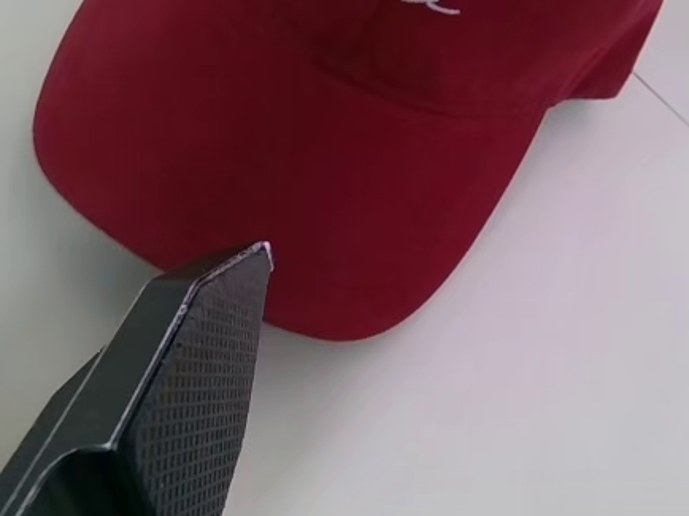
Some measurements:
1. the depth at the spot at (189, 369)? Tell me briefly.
Relative to the camera, the spot at (189, 369) sits at a depth of 7.2 centimeters.
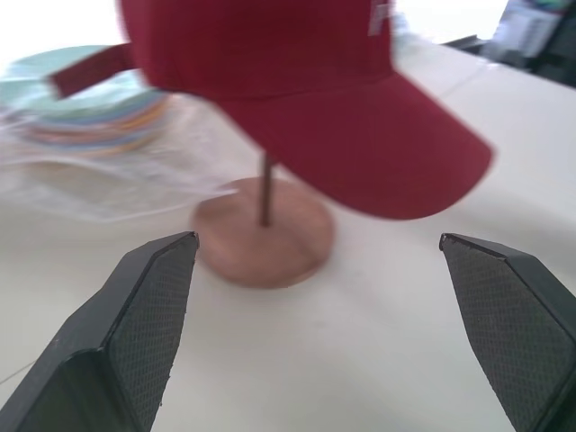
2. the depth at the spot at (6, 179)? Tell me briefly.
Relative to the camera, the spot at (6, 179) sits at a depth of 32.0 centimeters.
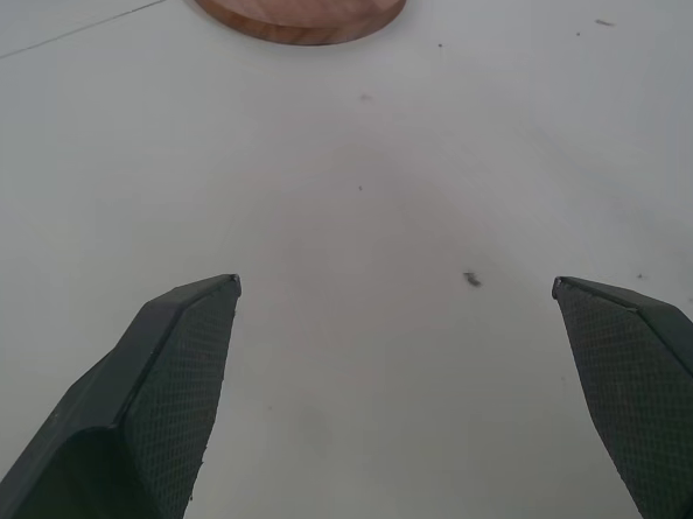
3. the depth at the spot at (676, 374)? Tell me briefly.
Relative to the camera, the spot at (676, 374) sits at a depth of 6.4 centimeters.
